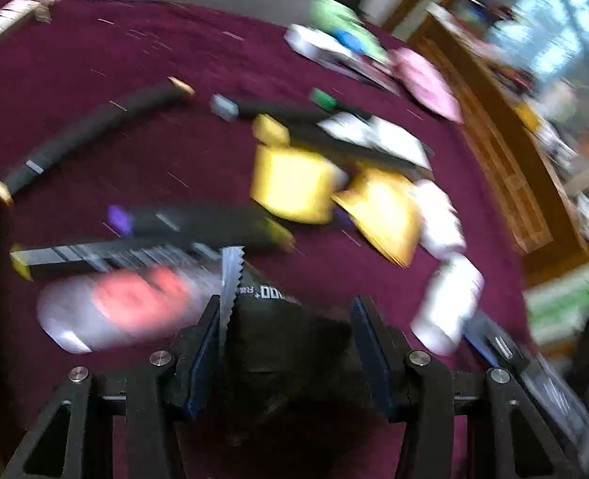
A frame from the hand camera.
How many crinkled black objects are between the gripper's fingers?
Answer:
Just one.
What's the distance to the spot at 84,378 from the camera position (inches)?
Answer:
2.4 in
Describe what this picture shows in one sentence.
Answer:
A dark gripper holds a crinkled black object over a maroon surface scattered with pens or markers, yellow items and other small things, all somewhat blurred.
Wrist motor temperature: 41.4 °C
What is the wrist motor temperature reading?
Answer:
The wrist motor temperature is 41.4 °C.
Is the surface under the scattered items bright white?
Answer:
No, the surface is a dark maroon colour.
